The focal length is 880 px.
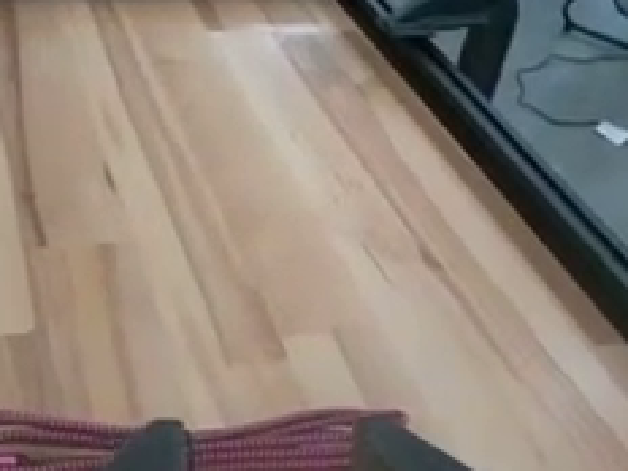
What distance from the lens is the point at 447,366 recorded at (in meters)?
0.370

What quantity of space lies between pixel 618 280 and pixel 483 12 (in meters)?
0.242

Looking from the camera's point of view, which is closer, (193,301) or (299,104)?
(193,301)

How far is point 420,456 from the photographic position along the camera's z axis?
93 millimetres

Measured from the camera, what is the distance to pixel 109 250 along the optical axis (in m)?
0.382

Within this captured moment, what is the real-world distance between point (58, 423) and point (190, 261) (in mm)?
118

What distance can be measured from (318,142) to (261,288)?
131 mm

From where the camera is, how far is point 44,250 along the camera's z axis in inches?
14.67

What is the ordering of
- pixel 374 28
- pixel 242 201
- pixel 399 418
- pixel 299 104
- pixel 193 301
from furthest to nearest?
pixel 374 28
pixel 299 104
pixel 242 201
pixel 193 301
pixel 399 418

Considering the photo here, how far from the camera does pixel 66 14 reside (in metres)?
0.554

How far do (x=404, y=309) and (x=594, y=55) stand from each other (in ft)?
8.601

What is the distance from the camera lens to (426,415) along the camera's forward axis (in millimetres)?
345

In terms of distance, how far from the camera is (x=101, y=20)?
55.6cm

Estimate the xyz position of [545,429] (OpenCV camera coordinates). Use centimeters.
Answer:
(8.9, 7.6, 35.4)

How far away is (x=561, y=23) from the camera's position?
9.766 feet

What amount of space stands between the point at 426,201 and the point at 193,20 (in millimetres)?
217

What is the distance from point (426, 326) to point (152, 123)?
188 mm

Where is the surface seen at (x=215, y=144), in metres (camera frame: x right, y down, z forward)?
(-0.054, -0.047, 0.467)

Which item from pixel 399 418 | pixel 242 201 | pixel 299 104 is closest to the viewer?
pixel 399 418

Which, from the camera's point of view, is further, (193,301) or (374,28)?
(374,28)

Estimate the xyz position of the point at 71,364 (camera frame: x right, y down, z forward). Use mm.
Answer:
(-93, 49, 325)

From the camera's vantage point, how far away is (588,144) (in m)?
2.370

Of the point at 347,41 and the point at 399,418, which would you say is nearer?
the point at 399,418
